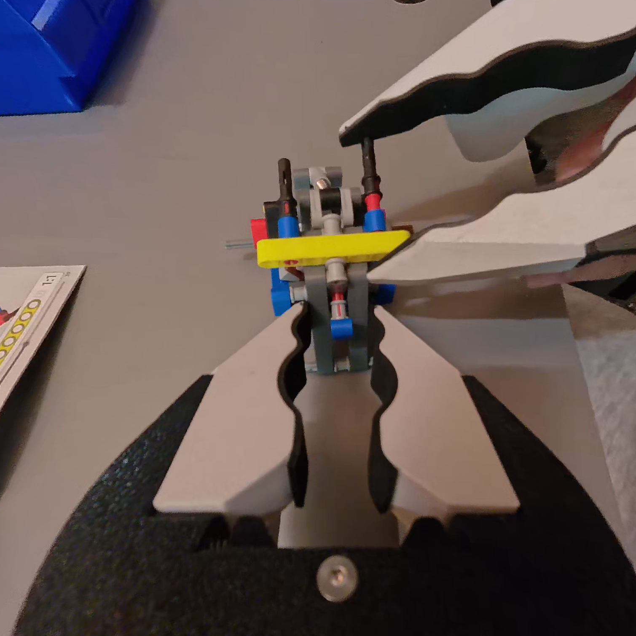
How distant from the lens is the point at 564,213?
3.69 inches

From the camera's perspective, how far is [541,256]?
0.316ft

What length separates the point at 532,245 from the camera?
0.096m

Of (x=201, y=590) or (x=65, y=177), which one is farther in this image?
(x=65, y=177)

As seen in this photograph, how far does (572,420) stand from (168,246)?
0.233m

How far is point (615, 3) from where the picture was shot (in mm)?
99

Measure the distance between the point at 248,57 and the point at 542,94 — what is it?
0.254m

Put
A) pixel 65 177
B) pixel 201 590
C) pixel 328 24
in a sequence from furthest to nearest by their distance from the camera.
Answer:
pixel 328 24 > pixel 65 177 > pixel 201 590

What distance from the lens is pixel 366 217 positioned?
0.415 ft

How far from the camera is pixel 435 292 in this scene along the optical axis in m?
0.178

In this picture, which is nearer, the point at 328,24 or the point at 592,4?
the point at 592,4

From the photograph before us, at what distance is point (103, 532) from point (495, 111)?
0.171 m

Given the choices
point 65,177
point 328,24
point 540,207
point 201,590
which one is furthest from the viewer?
point 328,24

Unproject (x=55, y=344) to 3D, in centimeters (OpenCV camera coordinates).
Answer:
(-14.0, 1.6, 19.4)

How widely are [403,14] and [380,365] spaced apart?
0.334 metres

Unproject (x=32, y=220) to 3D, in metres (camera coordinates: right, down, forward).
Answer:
(-0.182, -0.061, 0.241)

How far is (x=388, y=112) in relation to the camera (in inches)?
4.94

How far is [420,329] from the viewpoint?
0.169 meters

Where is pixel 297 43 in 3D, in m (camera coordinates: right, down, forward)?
(-0.014, -0.220, 0.298)

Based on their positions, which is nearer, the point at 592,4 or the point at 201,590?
the point at 201,590

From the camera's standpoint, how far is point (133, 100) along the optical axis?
0.288m

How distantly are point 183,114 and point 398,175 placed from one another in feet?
0.557

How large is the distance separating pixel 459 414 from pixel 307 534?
0.308 ft
